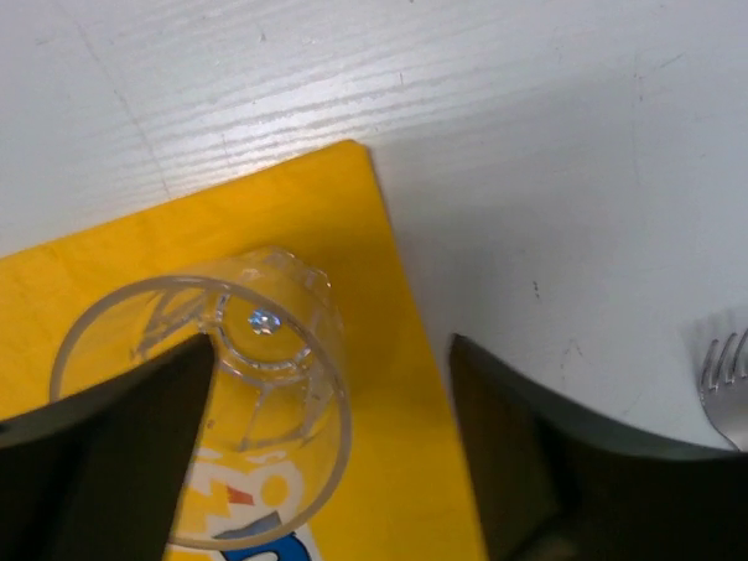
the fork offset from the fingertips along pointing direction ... 2.7 centimeters
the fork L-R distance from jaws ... right 17.3 centimeters
